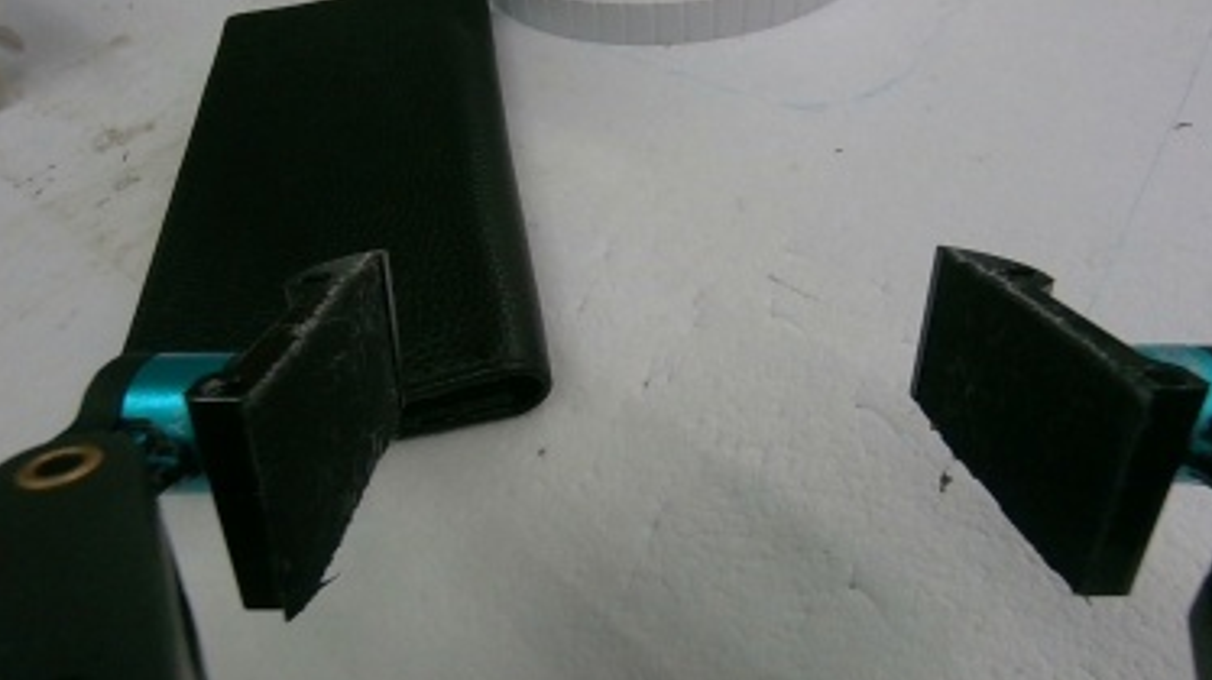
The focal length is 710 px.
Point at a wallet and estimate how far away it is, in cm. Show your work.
Pixel: (348, 160)
Opposite edges: (156, 248), (514, 187)
Size in the image = sqrt((514 - 156)**2 + (248 - 187)**2) = 363 px
Real size ~ 9.1 cm
Depth = focal length * real size / size in the image = 710 * 9.1 / 363 = 17.8 cm
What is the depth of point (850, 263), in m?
0.173
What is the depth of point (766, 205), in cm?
18.9
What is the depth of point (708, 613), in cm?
12.6
